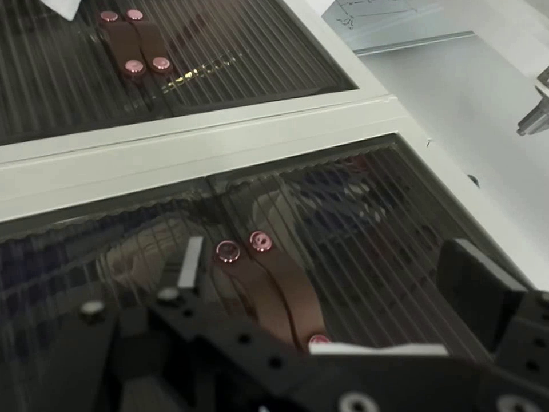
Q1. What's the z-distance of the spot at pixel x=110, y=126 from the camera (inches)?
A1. 12.3 in

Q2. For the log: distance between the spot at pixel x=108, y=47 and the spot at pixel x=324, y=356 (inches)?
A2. 14.2 in

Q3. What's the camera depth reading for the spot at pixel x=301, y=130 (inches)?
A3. 14.2 in

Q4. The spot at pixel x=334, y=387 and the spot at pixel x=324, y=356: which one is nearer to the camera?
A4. The spot at pixel x=334, y=387

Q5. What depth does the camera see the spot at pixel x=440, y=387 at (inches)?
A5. 3.5 in

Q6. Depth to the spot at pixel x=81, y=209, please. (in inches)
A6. 10.5 in

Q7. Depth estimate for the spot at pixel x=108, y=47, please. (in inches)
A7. 14.4 in

